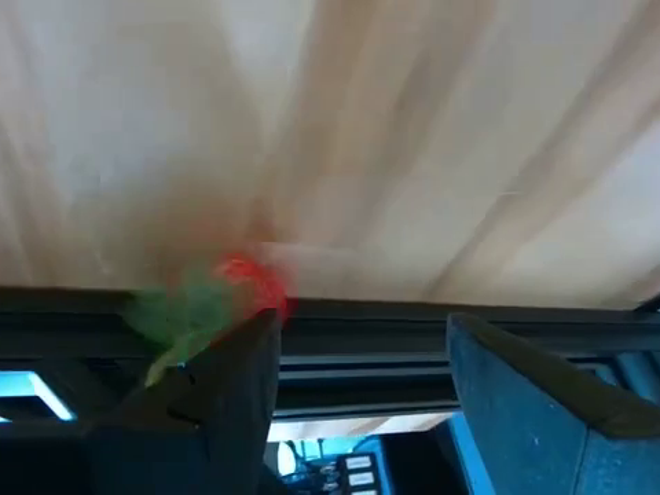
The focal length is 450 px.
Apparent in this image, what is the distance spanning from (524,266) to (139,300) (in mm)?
125

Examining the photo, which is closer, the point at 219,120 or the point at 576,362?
the point at 219,120

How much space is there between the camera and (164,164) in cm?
9.1

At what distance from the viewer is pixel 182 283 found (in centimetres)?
12.5

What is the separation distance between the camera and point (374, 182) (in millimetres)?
106

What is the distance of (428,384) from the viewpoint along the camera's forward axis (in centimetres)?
18.1

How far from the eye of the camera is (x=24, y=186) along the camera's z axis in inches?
3.48

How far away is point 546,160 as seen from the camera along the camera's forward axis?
0.364ft

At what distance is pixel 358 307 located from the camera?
15.2 cm

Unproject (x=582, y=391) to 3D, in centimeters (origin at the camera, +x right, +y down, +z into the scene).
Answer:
(3.8, 2.2, 6.7)

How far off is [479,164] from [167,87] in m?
0.07

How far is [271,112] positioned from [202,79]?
1.4 centimetres

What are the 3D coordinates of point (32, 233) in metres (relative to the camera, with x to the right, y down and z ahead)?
(-0.068, -0.003, 0.100)

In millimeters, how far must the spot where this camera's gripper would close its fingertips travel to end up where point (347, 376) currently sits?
57

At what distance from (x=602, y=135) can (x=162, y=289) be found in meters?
0.12

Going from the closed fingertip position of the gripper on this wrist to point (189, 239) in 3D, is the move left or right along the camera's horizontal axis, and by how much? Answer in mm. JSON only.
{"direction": "left", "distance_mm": 44}

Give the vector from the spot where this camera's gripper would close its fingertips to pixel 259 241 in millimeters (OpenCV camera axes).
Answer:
(-27, -22, 8)

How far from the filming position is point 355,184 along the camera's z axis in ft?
0.35

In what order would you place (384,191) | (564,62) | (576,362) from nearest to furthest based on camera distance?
(564,62) → (384,191) → (576,362)

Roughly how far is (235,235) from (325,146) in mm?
35

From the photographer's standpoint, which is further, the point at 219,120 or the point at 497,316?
the point at 497,316

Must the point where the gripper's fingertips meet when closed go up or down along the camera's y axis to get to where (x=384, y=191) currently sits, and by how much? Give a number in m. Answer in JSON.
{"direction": "up", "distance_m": 0.034}

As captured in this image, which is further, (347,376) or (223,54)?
(347,376)

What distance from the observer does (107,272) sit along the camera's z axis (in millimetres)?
116

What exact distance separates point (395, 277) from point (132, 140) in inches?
3.51

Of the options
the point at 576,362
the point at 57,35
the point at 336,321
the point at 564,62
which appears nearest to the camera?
the point at 57,35

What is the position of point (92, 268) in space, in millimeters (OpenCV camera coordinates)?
(-61, 6, 114)
